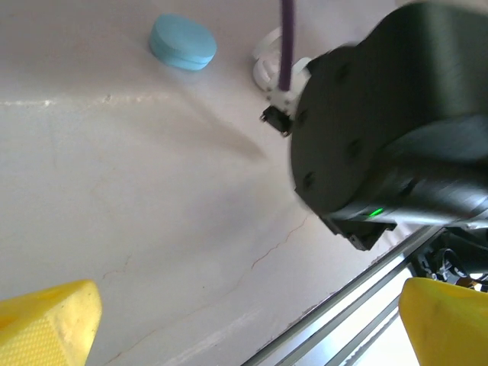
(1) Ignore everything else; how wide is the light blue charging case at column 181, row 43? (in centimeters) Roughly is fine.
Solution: roughly 6 centimeters
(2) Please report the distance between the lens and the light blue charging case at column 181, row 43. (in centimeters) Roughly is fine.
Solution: roughly 26 centimeters
